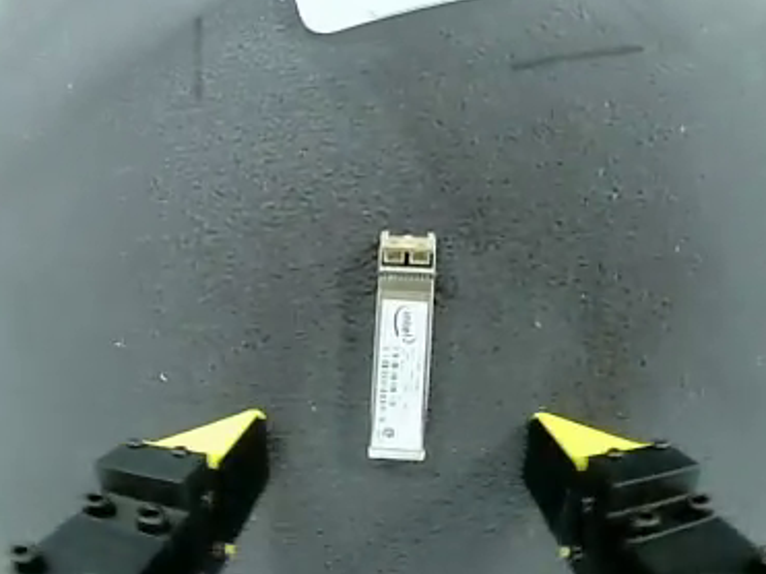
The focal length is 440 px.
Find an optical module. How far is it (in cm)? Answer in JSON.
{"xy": [399, 352], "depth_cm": 10.2}
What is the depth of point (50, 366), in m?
0.116
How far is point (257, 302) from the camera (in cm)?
11.5
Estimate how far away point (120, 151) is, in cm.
12.8
